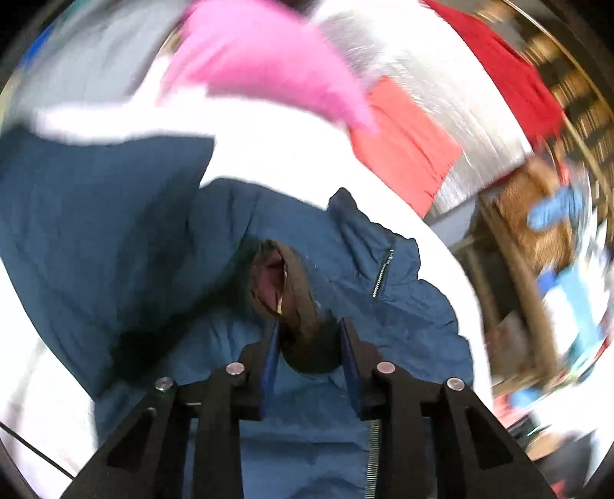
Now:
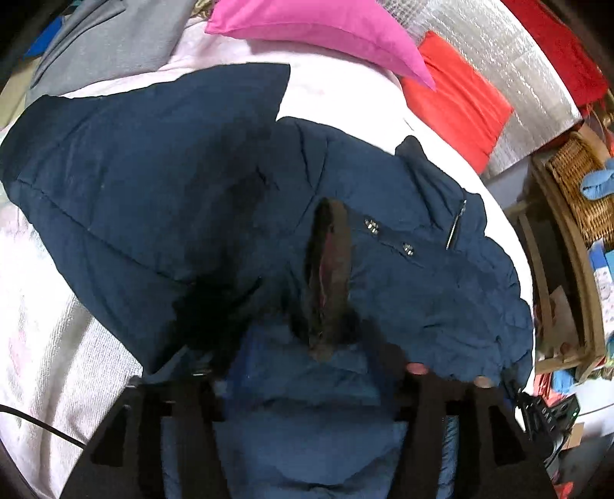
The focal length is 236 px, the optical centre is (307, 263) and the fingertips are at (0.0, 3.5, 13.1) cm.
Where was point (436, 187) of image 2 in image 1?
[363, 239]
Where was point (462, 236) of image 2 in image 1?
[390, 282]
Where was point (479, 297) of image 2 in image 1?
[406, 338]
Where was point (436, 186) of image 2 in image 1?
[362, 238]
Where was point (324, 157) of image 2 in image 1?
[250, 217]
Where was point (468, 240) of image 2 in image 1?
[397, 285]
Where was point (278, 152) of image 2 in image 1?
[206, 214]
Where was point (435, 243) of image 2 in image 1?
[361, 291]
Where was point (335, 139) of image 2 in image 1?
[264, 199]
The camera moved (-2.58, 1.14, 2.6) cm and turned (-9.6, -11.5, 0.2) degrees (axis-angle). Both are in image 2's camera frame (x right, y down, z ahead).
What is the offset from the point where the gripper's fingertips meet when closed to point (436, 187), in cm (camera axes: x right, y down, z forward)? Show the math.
Match in image 1: (363, 239)
Lens distortion: too large to triangulate
Depth by eye ≈ 23.7 cm
Right of the camera ≈ 15.3 cm
Down from the camera ≈ -8.9 cm
From the fingertips = (right, down, depth) - fingertips = (15.3, -8.9, 23.7) - (0.0, 3.5, 13.1) = (15.3, -12.4, 10.6) cm
Between the fingers? no
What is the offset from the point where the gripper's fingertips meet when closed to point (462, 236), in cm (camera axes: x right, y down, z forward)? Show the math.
Match in image 1: (390, 282)
Lens distortion: too large to triangulate
Depth by eye ≈ 25.8 cm
Right of the camera ≈ 20.3 cm
Down from the camera ≈ -3.6 cm
From the fingertips = (right, down, depth) - fingertips = (20.3, -3.6, 25.8) - (0.0, 3.5, 13.1) = (20.3, -7.1, 12.7) cm
Between the fingers? no
